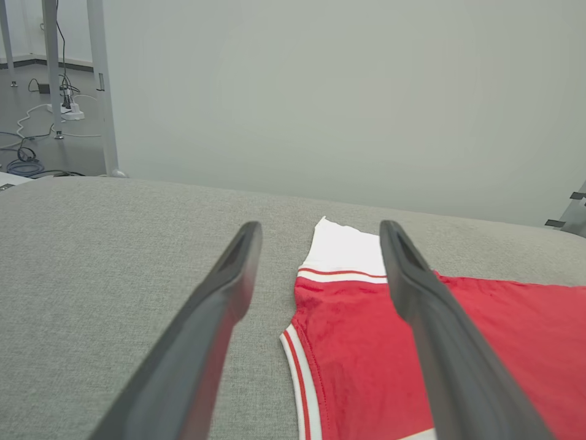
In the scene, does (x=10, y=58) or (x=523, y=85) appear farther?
(x=10, y=58)

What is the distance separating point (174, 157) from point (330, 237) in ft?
1.577

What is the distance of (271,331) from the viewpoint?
0.261m

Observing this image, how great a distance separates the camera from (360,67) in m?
0.586

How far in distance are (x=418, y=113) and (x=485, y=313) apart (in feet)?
1.544

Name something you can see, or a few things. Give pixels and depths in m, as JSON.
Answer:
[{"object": "garment", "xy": [536, 345], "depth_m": 0.288}]

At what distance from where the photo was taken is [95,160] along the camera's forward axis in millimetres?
1304

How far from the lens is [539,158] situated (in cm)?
69.4

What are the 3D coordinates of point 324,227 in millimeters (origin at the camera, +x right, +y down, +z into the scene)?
(43, 9, 403)

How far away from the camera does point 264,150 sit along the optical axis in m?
0.684

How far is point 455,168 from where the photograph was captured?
0.707 m

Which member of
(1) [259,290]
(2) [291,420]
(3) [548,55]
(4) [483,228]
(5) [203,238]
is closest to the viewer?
(2) [291,420]

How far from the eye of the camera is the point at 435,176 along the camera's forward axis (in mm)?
720

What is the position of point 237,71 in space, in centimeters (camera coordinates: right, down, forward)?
(-11.1, -29.9, 59.3)

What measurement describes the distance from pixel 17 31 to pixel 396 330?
3564 millimetres

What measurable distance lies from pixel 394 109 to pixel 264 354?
577 mm

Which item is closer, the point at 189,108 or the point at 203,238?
the point at 203,238

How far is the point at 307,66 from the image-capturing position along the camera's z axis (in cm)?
58.6
